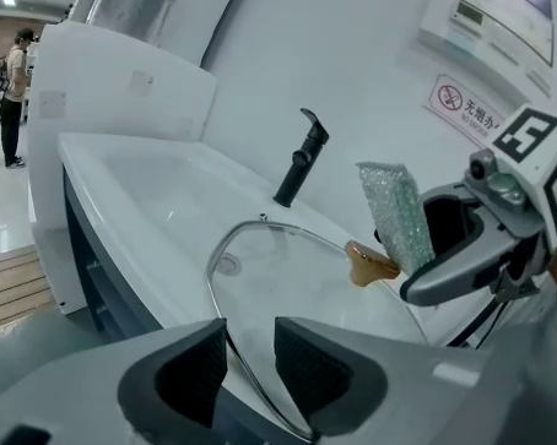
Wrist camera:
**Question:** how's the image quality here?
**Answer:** A bit soft, with wide-angle distortion

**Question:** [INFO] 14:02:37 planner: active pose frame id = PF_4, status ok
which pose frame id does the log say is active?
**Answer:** The active pose frame id is PF_4.

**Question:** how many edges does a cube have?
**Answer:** A cube has 12 edges.

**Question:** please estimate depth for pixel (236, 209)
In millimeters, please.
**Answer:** approx. 405 millimeters

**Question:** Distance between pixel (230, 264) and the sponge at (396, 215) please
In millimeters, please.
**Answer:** approx. 251 millimeters

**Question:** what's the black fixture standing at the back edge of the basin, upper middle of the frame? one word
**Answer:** Faucet

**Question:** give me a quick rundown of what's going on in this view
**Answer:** A wide white basin fills the middle of the view, with a thin curved metallic strip or hose lying across it. On the right, another robot gripper holds a pale scrubber with a wooden handle, and dark gripper fingers show at the bottom. A person stands in the background at the far left, and there's a no-smoking sign on the wall.

